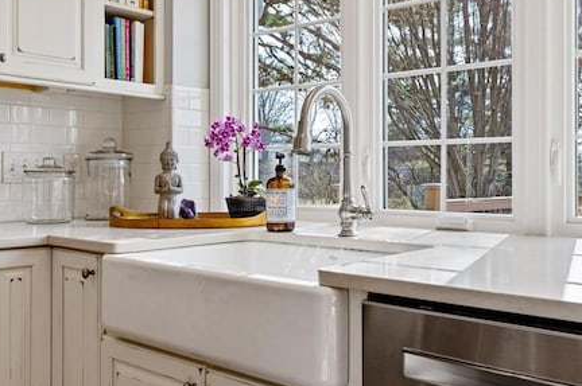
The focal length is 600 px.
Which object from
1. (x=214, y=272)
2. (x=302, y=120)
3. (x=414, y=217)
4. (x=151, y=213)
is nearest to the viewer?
(x=214, y=272)

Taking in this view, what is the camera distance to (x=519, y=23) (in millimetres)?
1807

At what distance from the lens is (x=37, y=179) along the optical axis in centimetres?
244

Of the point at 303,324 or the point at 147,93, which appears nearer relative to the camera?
the point at 303,324

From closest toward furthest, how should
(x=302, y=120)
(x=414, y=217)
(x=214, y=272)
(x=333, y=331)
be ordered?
(x=333, y=331) < (x=214, y=272) < (x=302, y=120) < (x=414, y=217)

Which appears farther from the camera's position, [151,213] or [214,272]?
[151,213]

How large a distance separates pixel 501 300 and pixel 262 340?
0.52 metres

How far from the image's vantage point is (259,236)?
6.78 feet

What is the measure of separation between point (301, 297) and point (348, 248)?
0.66 metres

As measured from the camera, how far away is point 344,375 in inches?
46.2

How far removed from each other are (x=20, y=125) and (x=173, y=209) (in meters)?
0.77

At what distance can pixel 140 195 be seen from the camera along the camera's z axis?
9.04 ft

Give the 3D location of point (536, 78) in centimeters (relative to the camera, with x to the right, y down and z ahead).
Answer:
(74, -35, 177)

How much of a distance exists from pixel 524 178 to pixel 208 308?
1042 millimetres

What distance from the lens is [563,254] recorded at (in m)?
1.32

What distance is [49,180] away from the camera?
2.45m

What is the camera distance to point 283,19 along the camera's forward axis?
8.48 feet

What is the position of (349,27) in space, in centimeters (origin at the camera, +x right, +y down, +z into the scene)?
(22, -63, 226)

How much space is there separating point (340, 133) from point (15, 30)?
1.21 metres

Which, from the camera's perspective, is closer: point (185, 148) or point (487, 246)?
point (487, 246)

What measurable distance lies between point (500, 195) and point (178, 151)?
1.39m

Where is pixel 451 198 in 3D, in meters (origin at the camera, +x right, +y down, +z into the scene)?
(0.54, 0.02, 2.01)

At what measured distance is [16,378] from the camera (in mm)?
1925
